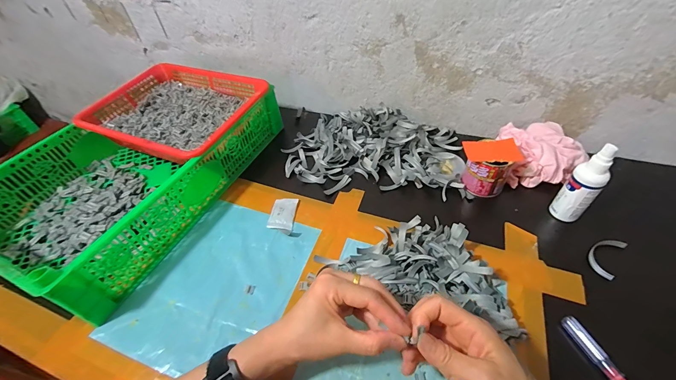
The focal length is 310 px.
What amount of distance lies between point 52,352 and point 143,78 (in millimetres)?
522

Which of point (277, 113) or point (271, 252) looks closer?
point (271, 252)

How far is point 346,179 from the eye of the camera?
0.547 m

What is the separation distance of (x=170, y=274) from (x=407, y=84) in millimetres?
522

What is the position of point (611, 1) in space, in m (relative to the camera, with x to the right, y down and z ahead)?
(0.370, -0.256, 0.413)

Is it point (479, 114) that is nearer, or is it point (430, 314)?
point (430, 314)

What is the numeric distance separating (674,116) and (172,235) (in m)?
0.809

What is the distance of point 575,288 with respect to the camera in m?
0.390

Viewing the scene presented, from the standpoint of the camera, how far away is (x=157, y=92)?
25.61 inches

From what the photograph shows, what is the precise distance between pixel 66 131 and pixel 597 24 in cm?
86.1

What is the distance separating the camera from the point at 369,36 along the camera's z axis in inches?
21.97

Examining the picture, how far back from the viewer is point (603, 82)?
47.9 cm

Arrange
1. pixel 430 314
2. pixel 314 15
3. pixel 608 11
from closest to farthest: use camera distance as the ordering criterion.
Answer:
pixel 430 314 → pixel 608 11 → pixel 314 15

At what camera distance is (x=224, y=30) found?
65.6cm

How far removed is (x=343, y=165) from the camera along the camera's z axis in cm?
56.7

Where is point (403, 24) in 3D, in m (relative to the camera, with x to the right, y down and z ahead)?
(0.112, -0.284, 0.523)

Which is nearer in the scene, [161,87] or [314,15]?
[314,15]

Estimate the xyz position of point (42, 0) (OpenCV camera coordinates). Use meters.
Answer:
(-0.751, -0.482, 0.774)

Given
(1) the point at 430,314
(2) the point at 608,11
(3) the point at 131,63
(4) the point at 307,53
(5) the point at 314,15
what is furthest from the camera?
(3) the point at 131,63

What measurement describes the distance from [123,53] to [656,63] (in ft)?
3.643

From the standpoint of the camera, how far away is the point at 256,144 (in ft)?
2.012

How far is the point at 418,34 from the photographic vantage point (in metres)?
0.526

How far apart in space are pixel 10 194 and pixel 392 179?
62.2 cm
